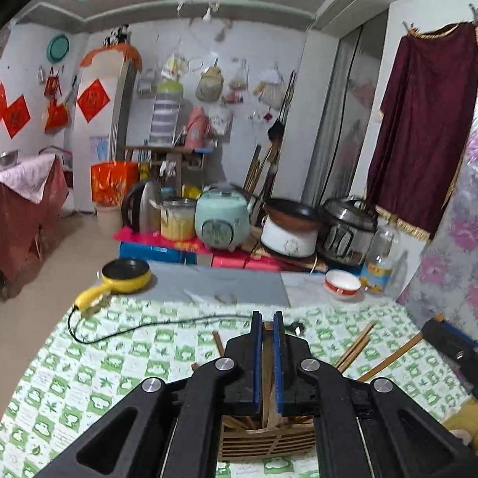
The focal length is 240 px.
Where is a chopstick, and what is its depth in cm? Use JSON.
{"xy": [352, 348], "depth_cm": 24.7}
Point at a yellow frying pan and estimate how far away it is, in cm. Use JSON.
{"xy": [123, 274], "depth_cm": 56.3}
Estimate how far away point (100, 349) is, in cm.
35.6
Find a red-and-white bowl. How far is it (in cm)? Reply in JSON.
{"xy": [341, 285], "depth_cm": 70.9}
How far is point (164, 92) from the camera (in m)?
1.432
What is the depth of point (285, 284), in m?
0.755
